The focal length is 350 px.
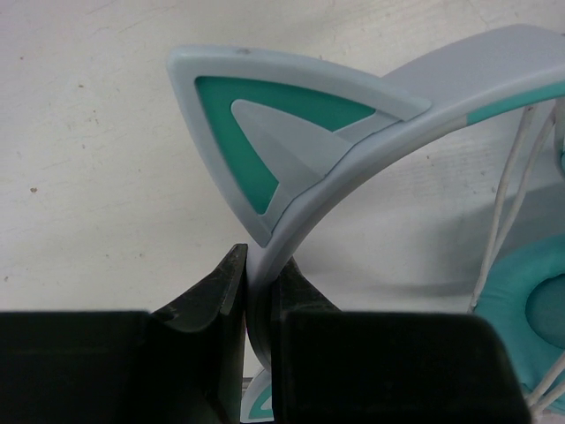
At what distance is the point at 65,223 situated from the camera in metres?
0.289

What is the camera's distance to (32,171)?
0.276m

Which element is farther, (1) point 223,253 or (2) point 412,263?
(1) point 223,253

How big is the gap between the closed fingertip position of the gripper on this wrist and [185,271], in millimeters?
147

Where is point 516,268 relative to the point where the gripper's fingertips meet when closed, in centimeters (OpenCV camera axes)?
(12.1, 0.9, 1.6)

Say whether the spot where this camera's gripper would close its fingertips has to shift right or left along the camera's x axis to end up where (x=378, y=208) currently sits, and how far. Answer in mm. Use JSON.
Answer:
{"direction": "right", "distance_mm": 70}

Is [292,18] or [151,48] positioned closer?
[292,18]

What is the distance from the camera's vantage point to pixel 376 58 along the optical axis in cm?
18.5

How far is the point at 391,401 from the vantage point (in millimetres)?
29

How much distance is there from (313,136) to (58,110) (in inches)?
9.61

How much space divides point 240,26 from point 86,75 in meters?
0.113

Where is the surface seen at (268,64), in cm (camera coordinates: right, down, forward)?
(-0.1, -2.9, 6.7)

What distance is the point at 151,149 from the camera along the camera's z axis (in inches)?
9.49

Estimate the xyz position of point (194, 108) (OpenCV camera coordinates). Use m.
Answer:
(-0.017, -0.023, 0.073)

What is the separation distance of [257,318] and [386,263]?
0.144 m

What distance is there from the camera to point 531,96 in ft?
0.225

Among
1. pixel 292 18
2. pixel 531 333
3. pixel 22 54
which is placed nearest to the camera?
pixel 531 333

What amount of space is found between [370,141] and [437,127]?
1.4 centimetres

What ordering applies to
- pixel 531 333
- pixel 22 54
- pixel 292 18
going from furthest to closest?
pixel 22 54, pixel 292 18, pixel 531 333

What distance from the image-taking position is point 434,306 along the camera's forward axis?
0.770 feet

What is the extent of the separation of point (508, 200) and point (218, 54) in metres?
0.196

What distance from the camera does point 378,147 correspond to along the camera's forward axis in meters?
0.075

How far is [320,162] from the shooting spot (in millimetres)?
80

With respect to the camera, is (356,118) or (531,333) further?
(531,333)

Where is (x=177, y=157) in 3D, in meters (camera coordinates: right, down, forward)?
(-0.068, -0.040, 0.239)

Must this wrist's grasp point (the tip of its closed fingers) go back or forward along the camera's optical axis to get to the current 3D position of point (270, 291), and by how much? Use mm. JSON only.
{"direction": "back", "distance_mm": 42}
